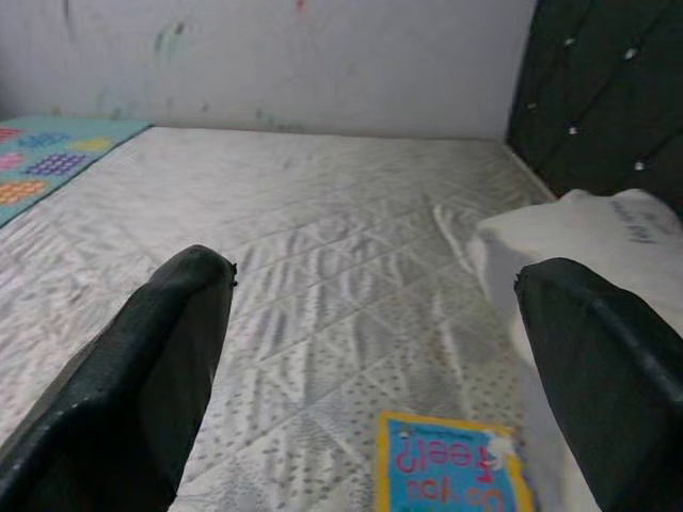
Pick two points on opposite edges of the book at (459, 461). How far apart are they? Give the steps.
Real size ~ 16.8 cm
Opposite edges: (377, 461), (522, 461)
Size in pixels = 522 - 377 = 145 px
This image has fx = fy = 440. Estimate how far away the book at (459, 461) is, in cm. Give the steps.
Distance = focal length * real size / size in pixels = 440 * 16.8 / 145 = 51.0 cm
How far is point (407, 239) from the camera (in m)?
0.92
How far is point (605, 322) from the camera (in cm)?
7.3
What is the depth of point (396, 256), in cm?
86.1
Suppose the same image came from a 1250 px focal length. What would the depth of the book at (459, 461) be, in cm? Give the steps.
Distance = focal length * real size / size in pixels = 1250 * 16.8 / 145 = 144.8 cm
